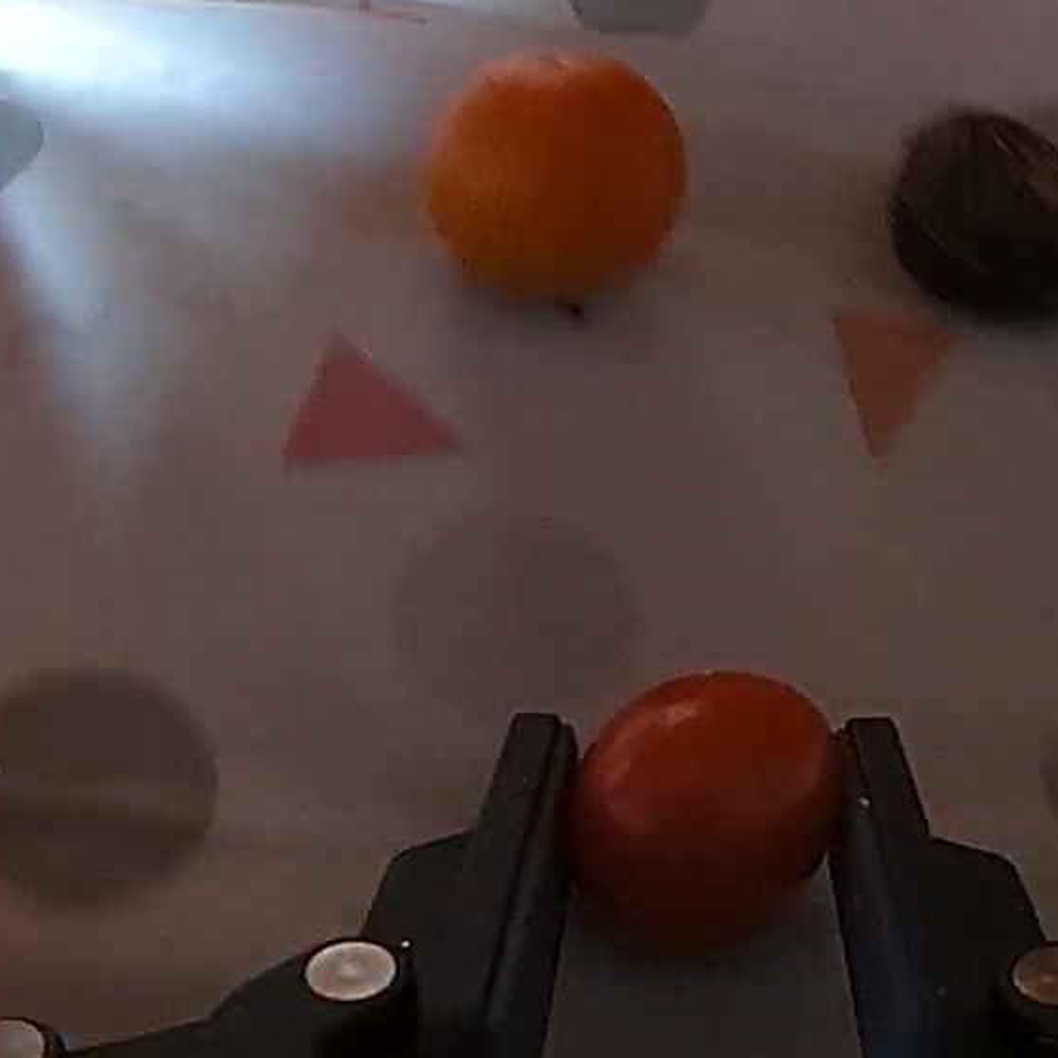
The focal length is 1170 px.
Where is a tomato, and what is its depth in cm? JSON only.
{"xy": [700, 810], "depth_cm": 10.1}
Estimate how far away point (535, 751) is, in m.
0.108
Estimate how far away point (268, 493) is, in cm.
14.3
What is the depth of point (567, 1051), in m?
0.107
